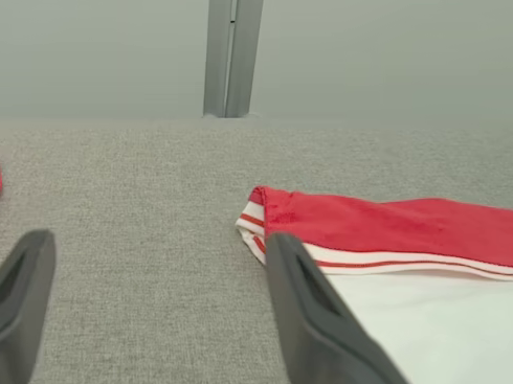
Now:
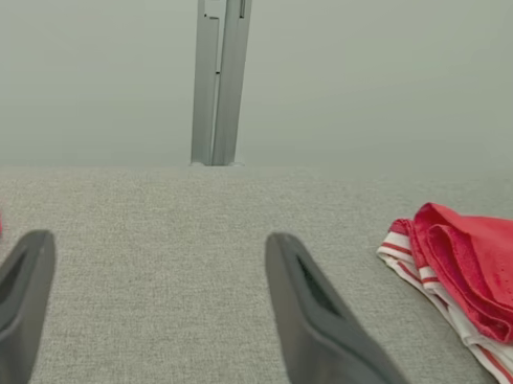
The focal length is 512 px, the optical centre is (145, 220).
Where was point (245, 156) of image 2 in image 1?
[260, 106]
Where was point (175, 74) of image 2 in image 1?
[187, 19]
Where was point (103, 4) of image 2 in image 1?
out of view
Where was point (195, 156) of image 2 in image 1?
[208, 106]
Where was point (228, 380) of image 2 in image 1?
[251, 352]
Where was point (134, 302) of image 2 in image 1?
[146, 266]
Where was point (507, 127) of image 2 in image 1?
out of view
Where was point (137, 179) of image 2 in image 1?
[148, 131]
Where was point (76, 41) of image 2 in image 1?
out of view
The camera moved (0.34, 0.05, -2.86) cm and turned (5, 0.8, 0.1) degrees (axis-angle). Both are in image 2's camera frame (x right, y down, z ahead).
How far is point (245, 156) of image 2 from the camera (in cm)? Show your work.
Match in image 1: (260, 106)
Lens distortion: small
Without the rotation = (260, 106) rotated by (-5, -0.8, -0.1) degrees = (251, 152)
Parallax in x = 251 − 245 = 6 px, too small to triangulate
Depth by eye ≈ 85.3 cm
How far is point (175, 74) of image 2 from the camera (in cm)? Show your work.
Match in image 1: (187, 19)
Lens distortion: small
Without the rotation = (187, 19) rotated by (-5, -0.8, -0.1) degrees = (178, 69)
Parallax in y = 69 − 74 = -5 px, too small to triangulate
Depth by eye ≈ 78.0 cm
